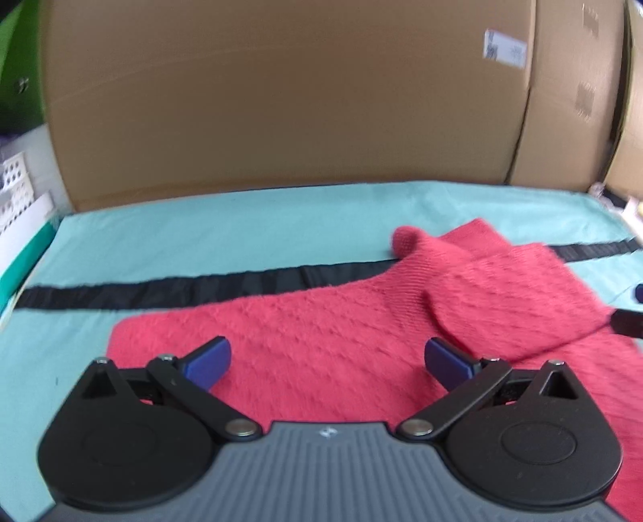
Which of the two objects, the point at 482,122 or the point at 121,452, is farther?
the point at 482,122

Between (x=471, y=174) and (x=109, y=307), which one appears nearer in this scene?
(x=109, y=307)

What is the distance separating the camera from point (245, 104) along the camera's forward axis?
287 millimetres

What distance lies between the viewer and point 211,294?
209 mm

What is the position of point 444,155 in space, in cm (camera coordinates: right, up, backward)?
(15.7, 15.7, -37.2)

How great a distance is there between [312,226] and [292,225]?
1.9 centimetres

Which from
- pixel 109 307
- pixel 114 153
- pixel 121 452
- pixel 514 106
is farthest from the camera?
pixel 514 106

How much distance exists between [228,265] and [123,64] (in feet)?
0.89

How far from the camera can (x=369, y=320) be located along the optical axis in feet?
0.63

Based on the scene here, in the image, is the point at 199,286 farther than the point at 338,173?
No

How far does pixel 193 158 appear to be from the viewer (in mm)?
313

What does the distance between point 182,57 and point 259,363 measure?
0.31m

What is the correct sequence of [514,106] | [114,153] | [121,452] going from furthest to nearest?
[514,106], [114,153], [121,452]

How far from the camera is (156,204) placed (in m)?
0.32

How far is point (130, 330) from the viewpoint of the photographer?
0.548 feet

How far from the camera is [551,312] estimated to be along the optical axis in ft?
0.60

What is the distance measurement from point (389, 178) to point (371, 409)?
0.31m

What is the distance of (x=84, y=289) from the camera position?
197mm

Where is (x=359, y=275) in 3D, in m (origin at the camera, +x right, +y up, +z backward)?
(0.023, -0.005, -0.237)

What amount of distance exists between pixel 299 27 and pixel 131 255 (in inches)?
11.40

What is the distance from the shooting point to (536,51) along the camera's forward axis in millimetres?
270

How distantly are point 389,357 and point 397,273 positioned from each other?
0.221ft

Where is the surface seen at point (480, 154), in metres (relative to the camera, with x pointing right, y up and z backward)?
(0.220, 0.168, -0.379)
